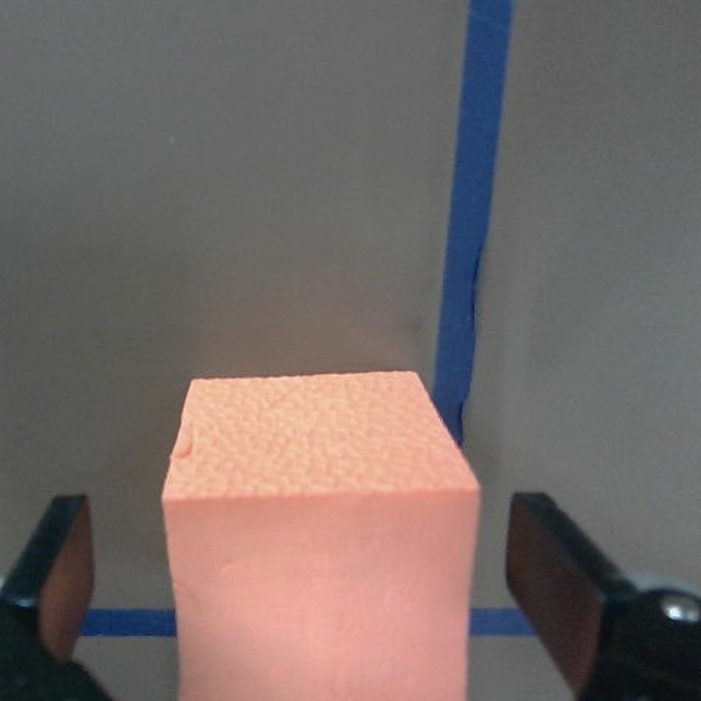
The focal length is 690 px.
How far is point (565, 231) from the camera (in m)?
0.172
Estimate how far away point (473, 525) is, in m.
0.133
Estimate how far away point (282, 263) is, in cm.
17.6
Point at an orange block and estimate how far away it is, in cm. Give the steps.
Position in the image: (322, 492)
Edge pixels: (168, 536), (474, 536)
Span in the image = 474 - 168 = 306 px
Real span ~ 5.9 cm
Distance = focal length * real span / span in the image = 690 * 5.9 / 306 = 13.3 cm
